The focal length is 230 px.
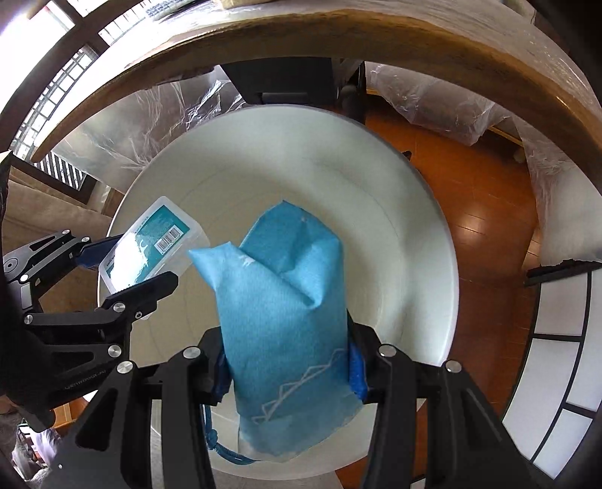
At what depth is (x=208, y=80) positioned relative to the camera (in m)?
0.440

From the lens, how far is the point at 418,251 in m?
0.128

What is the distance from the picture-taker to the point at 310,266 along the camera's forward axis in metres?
0.090

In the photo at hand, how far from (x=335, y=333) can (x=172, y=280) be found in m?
0.105

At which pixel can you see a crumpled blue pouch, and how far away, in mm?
(281,300), 75 mm

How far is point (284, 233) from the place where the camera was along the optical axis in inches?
3.95

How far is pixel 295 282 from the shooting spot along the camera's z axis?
0.279 ft

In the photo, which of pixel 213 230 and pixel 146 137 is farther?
pixel 146 137

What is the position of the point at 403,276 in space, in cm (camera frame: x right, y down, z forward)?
(8.1, 1.7, 14.9)

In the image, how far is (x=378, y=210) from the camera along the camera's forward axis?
16.3 cm

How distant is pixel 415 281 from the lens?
5.19 inches

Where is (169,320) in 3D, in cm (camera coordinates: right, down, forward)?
(-12.9, 7.2, 21.7)

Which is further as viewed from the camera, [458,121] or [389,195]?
[458,121]

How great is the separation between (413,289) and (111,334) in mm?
180

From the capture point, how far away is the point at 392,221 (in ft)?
0.496

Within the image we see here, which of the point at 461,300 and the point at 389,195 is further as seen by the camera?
the point at 461,300

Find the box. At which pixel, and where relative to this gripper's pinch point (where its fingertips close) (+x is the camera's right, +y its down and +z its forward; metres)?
(151,244), offset (-0.093, -0.042, 0.005)

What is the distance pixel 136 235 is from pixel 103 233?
0.722 metres

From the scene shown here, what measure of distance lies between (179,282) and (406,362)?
247 millimetres
